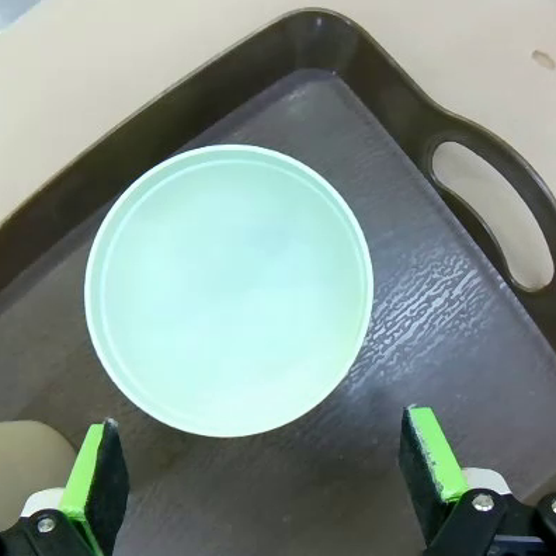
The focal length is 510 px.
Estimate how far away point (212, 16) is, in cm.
27.3
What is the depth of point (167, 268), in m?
0.203
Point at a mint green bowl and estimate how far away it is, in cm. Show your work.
Pixel: (230, 268)
Edges: (228, 146), (228, 435)
Apparent size = 435 - 146 = 289 px
True size ≈ 11.3 cm
Depth = focal length · true size / apparent size = 510 · 11.3 / 289 = 19.9 cm
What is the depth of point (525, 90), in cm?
25.6
